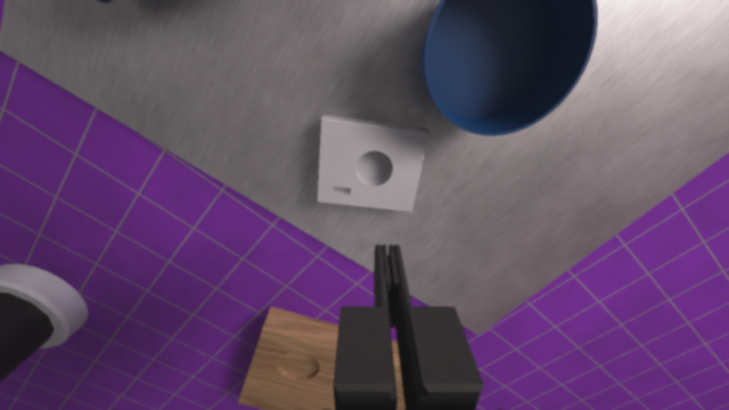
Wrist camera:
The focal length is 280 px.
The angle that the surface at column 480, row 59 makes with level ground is 0 degrees.
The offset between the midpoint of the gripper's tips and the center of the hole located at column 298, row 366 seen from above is 21 centimeters.
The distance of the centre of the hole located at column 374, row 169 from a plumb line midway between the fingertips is 1 centimeter.
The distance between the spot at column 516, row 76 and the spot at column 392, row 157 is 9 centimeters.
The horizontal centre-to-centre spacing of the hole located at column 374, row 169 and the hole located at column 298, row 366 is 22 centimeters.
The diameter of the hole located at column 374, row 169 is 3 centimeters.
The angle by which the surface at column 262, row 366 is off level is 0 degrees.
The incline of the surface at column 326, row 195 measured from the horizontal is 1 degree.
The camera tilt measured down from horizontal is 63 degrees.
